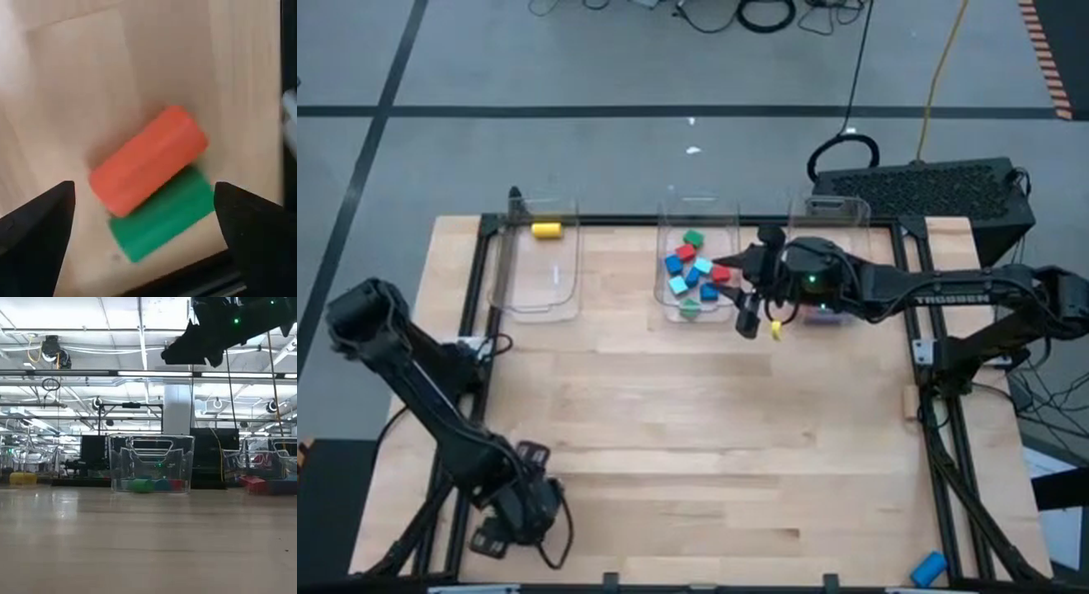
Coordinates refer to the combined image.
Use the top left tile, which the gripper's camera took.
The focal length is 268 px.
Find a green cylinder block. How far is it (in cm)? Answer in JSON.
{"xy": [163, 215], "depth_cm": 14.3}
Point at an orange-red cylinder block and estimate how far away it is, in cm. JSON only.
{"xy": [148, 161], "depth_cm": 12.5}
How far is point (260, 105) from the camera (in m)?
0.160
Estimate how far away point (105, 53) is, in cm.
12.8
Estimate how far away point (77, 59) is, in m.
0.126
